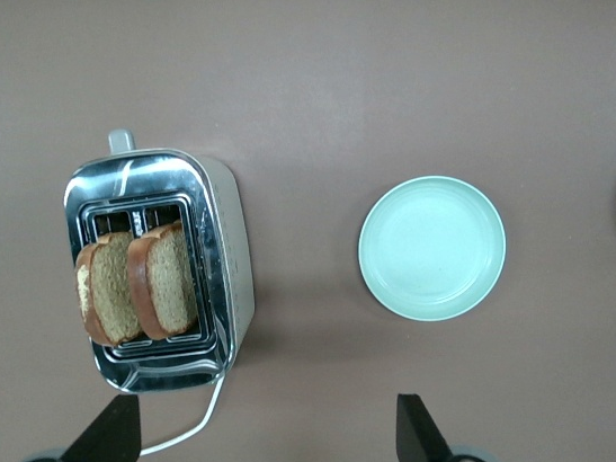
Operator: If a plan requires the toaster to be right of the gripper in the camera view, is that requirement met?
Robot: no
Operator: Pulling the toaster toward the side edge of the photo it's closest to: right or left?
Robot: left
